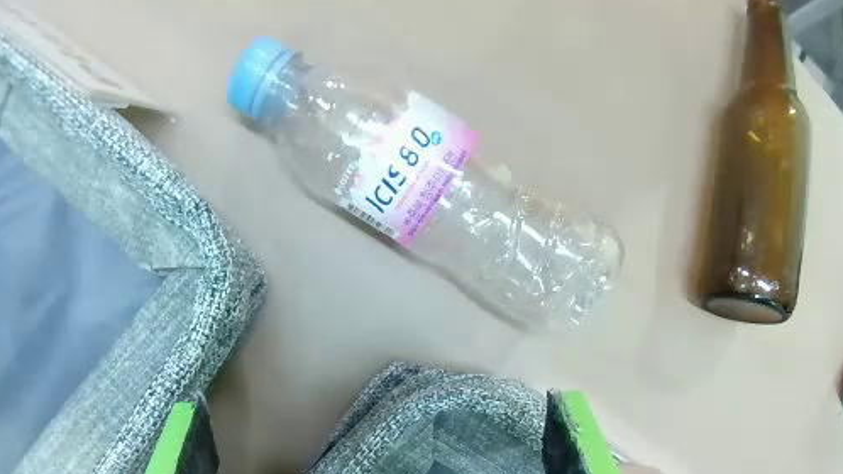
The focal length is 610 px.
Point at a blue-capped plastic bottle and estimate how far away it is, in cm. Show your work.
Pixel: (374, 149)
Edges: (386, 234), (459, 119)
Span in the image = √((459 − 386)² + (234 − 119)²) = 136 px
Physical span ≈ 5.6 cm
Depth = focal length × physical span / span in the image = 610 × 5.6 / 136 = 25.1 cm
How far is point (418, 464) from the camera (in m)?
0.244
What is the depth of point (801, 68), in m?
0.324
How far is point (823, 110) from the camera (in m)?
0.321
